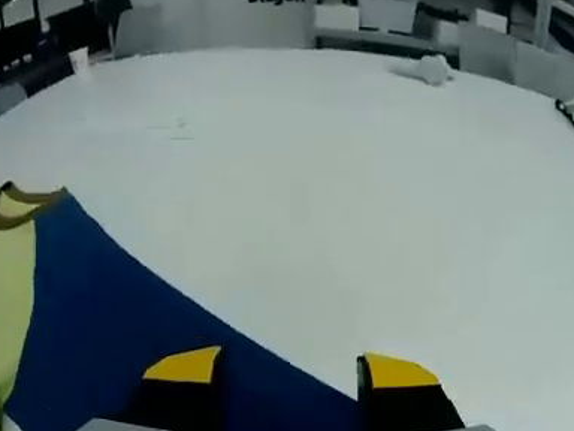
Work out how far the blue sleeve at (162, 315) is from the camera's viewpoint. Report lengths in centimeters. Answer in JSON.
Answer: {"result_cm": 17.2}
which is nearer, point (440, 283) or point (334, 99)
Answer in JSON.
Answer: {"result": "point (440, 283)"}
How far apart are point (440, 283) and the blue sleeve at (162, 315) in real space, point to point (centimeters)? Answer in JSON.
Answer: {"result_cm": 17.9}
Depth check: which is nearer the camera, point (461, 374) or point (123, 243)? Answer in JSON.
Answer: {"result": "point (461, 374)"}
